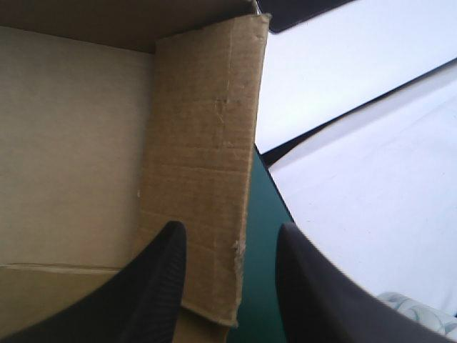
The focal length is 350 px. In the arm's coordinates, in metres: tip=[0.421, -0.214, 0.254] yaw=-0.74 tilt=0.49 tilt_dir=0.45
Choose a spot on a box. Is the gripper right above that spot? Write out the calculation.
Box: at (129, 98)
Going straight down, the gripper lands at: (185, 211)
Offset right in the image ≈ -0.049 m
Offset up in the image ≈ 0.091 m
Image right, in the arm's axes = (cos(yaw), sin(yaw)) = (cos(-0.74), sin(-0.74)) = (0.738, -0.674)
Image up, in the arm's axes = (-sin(yaw), cos(yaw)) = (0.674, 0.738)
Move = offset right × image right + offset up × image up = -0.049 × (0.738, -0.674) + 0.091 × (0.674, 0.738) = (0.025, 0.100) m
New position = tip + move = (0.421, -0.214) + (0.025, 0.100) = (0.446, -0.114) m
Distance to move = √(0.025² + 0.100²) = 0.103 m
Lined up (within 0.02 m)? 0.103 ≥ 0.02, so no
